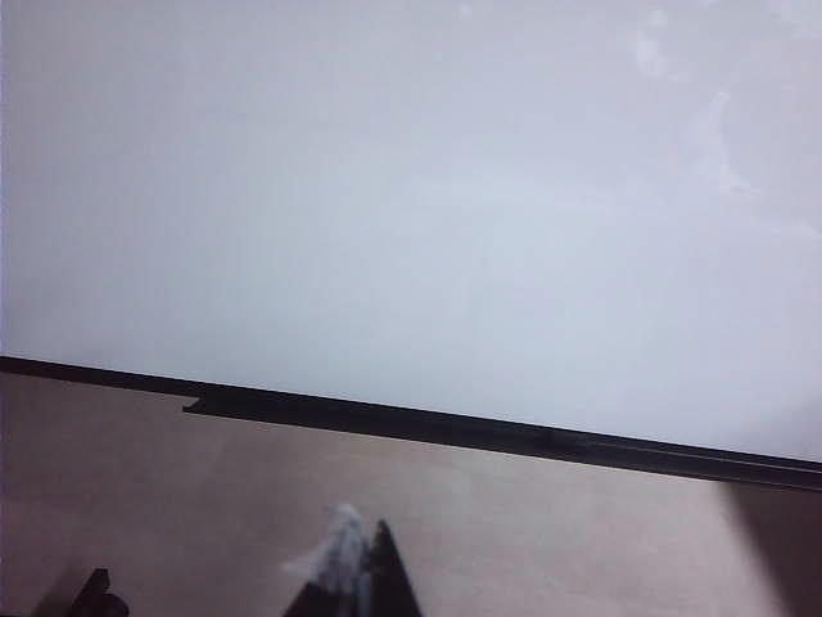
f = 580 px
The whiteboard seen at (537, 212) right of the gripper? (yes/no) Yes
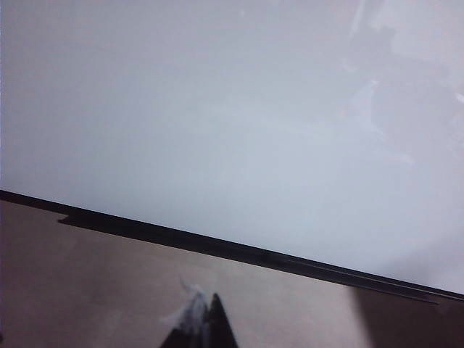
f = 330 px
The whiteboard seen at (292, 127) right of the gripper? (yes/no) Yes
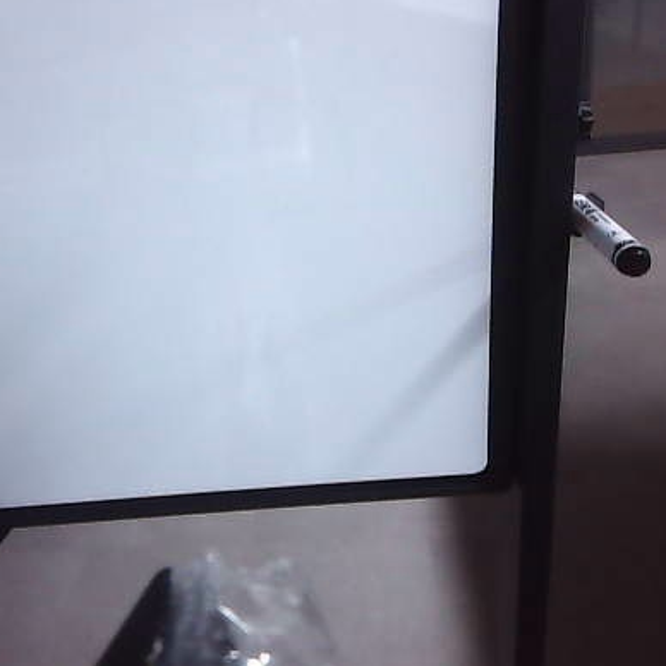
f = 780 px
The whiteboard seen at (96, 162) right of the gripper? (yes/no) No
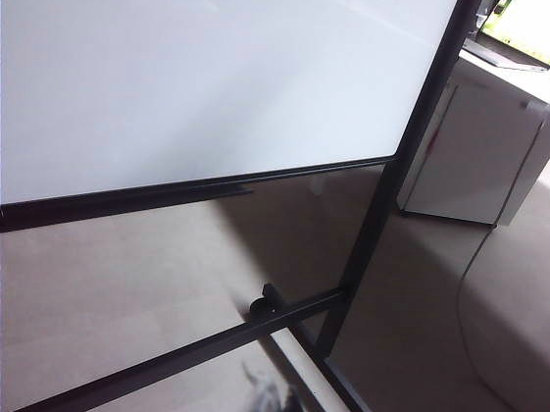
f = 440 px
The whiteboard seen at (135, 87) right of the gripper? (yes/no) No
